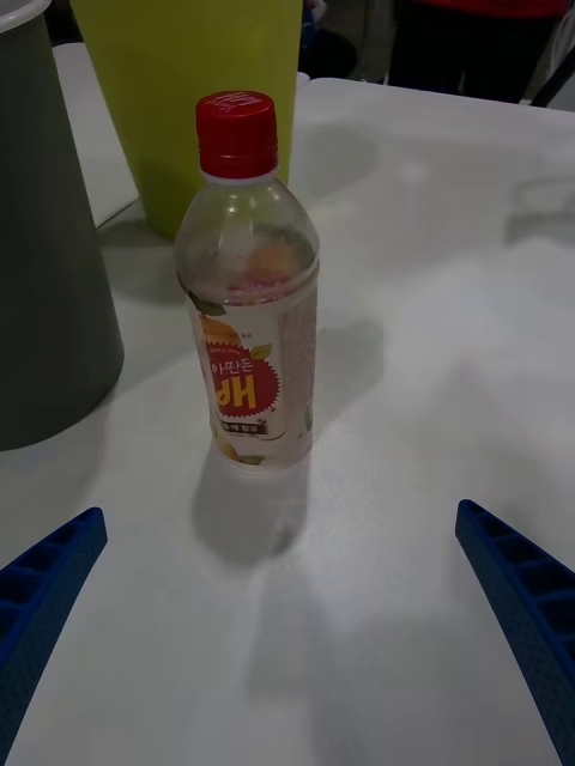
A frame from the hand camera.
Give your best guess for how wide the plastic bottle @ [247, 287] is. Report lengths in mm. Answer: approx. 61 millimetres
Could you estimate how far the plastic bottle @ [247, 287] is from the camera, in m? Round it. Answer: approx. 0.20 metres
